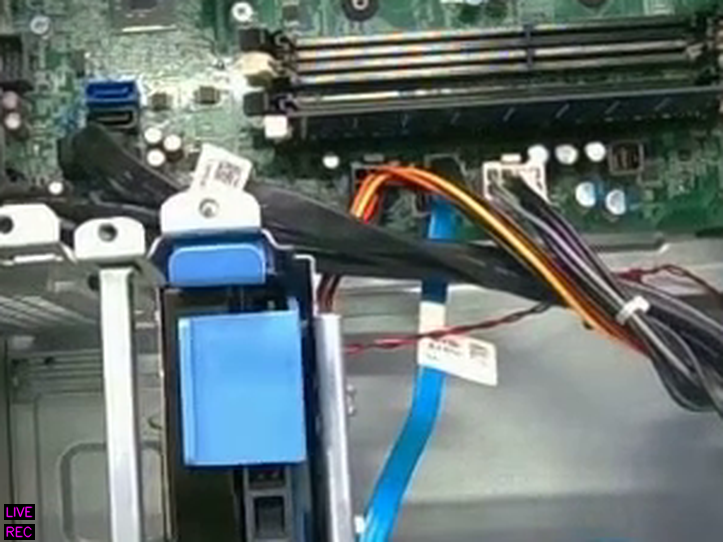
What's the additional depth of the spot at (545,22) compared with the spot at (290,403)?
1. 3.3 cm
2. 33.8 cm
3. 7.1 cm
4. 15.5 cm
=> 4
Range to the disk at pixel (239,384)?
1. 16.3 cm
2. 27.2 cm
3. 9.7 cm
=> 1
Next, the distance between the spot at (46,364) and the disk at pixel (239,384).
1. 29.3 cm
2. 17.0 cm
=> 2
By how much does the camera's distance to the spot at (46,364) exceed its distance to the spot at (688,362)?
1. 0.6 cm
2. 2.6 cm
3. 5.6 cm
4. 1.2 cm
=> 3
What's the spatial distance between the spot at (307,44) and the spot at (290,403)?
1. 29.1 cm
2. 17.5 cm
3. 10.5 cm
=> 2
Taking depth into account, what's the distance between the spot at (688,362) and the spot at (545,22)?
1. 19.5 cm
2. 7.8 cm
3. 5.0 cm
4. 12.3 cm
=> 4
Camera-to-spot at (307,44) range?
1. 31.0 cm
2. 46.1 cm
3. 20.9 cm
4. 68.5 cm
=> 1
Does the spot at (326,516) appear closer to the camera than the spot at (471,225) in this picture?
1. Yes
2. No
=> 1
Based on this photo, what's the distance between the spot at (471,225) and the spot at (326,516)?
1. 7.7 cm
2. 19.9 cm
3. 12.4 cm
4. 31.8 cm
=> 3
